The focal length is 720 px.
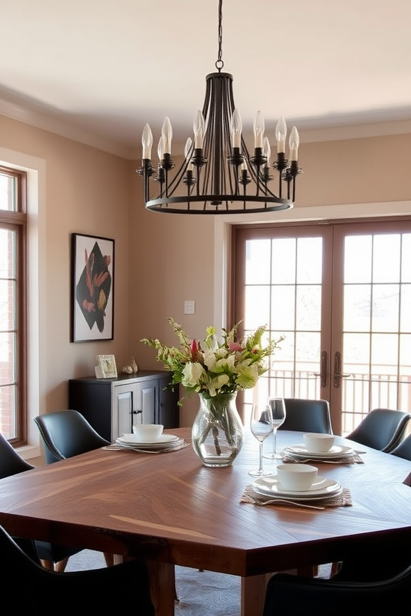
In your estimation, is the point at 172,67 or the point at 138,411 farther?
the point at 138,411

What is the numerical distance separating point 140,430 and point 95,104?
2614 mm

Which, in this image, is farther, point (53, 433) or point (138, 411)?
point (138, 411)

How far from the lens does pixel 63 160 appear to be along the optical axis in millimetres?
5445

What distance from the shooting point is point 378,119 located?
5233mm

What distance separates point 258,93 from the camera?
474cm

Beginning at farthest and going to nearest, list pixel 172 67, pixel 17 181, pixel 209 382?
pixel 17 181, pixel 172 67, pixel 209 382

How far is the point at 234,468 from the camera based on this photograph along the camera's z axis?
2.77 m

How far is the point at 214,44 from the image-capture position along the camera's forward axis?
12.8 ft

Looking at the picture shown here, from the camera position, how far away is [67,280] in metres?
5.43

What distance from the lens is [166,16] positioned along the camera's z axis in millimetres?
3518

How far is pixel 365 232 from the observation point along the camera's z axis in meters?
5.51

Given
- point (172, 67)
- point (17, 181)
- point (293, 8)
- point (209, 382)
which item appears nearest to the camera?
point (209, 382)

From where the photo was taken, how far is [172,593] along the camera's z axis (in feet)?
7.32

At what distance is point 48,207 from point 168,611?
362 centimetres

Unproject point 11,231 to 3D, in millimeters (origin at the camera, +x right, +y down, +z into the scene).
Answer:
(-1346, -526, 5104)

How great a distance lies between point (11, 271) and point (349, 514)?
3.61 metres

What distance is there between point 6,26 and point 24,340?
223cm

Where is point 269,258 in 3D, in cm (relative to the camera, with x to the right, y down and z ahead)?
(52, -39, 588)

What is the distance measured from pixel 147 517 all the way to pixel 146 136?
1.42 metres

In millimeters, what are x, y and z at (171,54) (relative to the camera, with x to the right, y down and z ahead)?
(-182, -1353, 4034)

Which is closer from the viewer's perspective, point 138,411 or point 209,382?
point 209,382

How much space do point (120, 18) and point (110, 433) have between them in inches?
109
